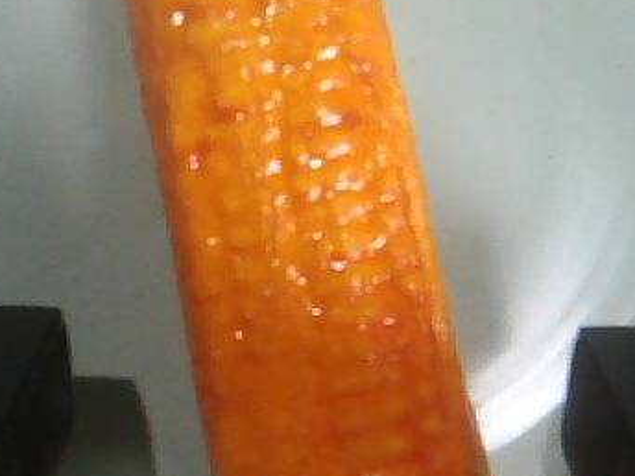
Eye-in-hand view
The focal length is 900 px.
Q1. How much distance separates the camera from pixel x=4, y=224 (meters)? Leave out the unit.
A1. 0.146

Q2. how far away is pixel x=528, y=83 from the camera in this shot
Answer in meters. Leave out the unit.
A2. 0.154

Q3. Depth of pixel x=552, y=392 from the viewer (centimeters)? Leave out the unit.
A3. 15.6

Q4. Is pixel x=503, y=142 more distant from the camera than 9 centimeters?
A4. yes

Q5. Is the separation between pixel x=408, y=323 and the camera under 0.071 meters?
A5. no

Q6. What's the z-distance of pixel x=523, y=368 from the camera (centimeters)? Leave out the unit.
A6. 15.6

